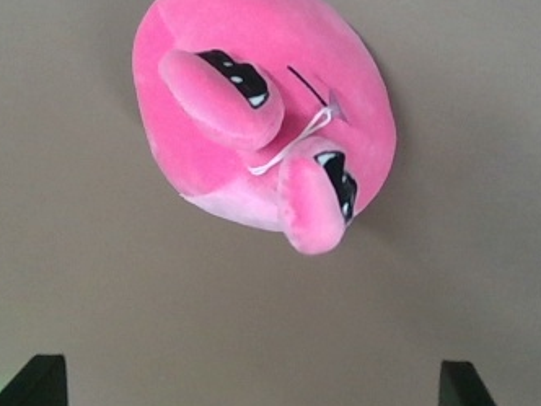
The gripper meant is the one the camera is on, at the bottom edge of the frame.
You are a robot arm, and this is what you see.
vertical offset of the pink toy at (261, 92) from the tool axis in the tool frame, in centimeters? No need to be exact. up: 8 cm
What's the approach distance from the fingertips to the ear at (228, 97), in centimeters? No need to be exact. 12 cm
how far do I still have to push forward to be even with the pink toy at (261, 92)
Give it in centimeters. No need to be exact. 14 cm
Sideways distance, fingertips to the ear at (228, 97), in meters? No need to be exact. left: 0.02 m
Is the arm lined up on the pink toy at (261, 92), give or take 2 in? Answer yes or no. no
